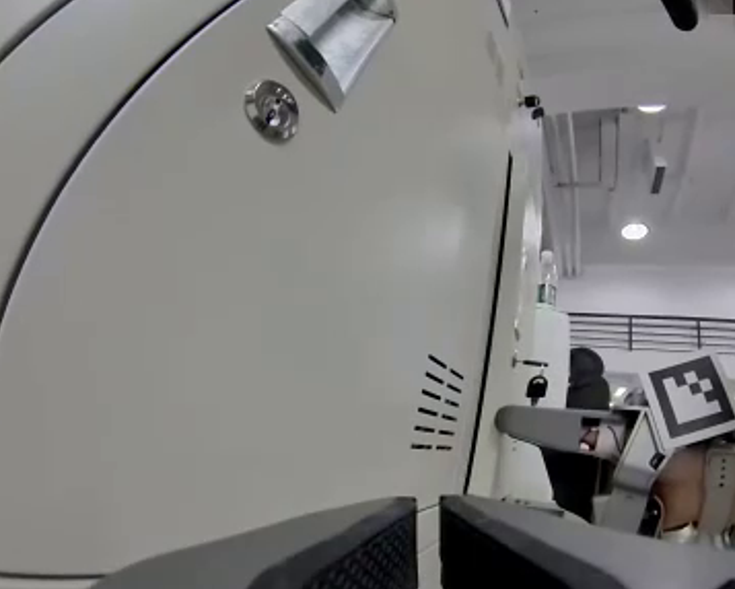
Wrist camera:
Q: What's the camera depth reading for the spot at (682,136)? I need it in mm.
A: 2909 millimeters or so.
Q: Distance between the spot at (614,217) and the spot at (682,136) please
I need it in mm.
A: My estimate is 1896 millimeters.
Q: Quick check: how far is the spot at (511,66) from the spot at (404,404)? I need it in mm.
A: About 575 millimeters, straight-line.
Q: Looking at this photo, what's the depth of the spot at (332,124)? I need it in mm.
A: I'd estimate 122 millimeters.
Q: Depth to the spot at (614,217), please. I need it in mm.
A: Somewhere near 4547 millimeters.
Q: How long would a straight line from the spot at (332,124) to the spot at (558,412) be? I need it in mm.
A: About 242 millimeters.
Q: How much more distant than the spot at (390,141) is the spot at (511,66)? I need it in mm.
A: It's 285 millimeters deeper.
